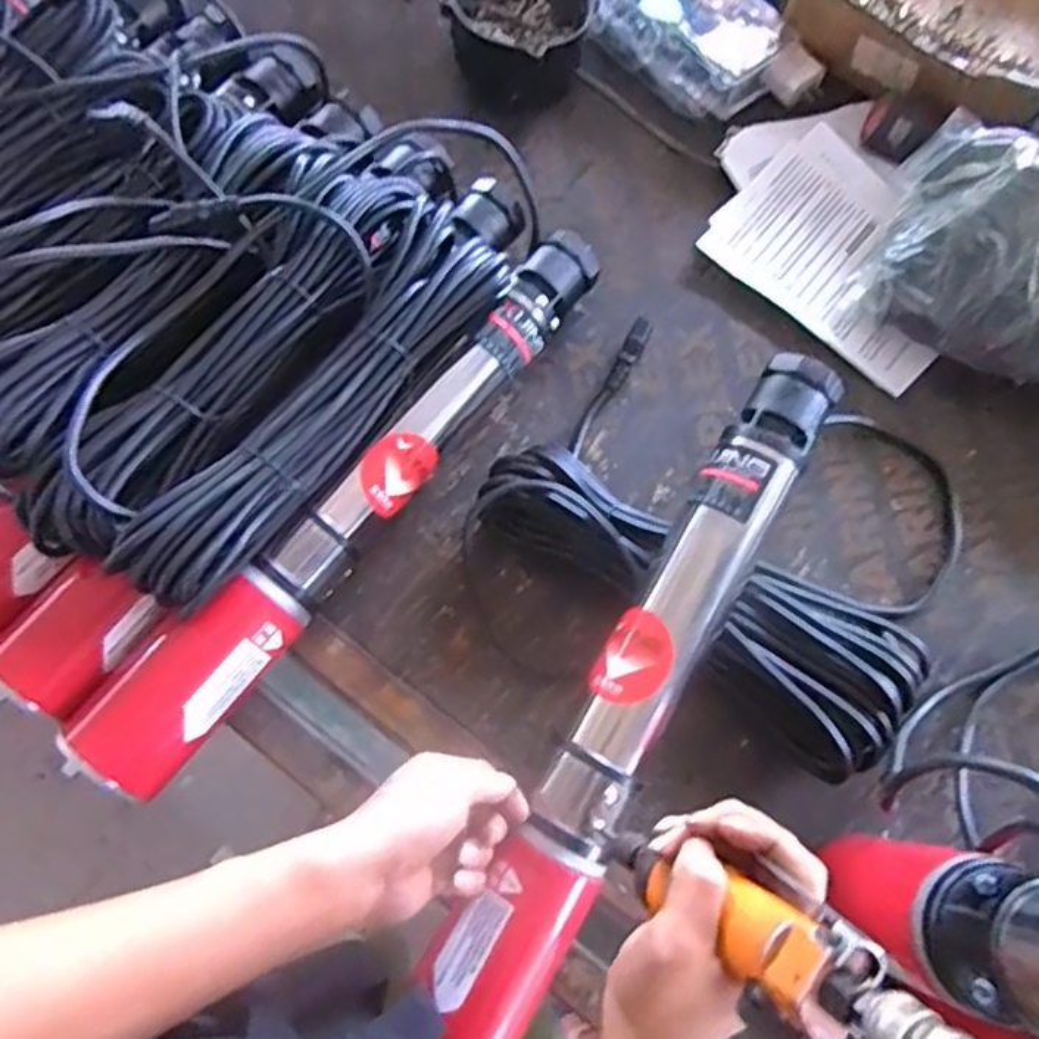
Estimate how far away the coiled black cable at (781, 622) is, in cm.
62.8
